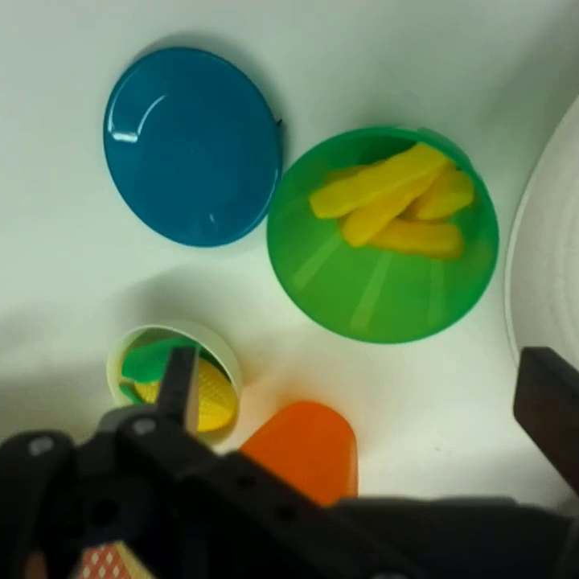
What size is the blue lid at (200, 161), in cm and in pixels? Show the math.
Real span ≈ 9.5 cm
Opposite edges: (141, 57), (243, 235)
Span in the image = √((243 - 141)² + (235 - 57)²) = 205 px
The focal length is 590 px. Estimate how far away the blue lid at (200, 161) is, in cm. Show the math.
Depth = focal length × real span / span in the image = 590 × 9.5 / 205 = 27.3 cm
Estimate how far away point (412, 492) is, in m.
0.334
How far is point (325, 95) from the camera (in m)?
0.255
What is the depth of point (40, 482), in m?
0.098
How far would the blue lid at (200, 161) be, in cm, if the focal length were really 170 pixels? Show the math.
Depth = focal length × real span / span in the image = 170 × 9.5 / 205 = 7.9 cm
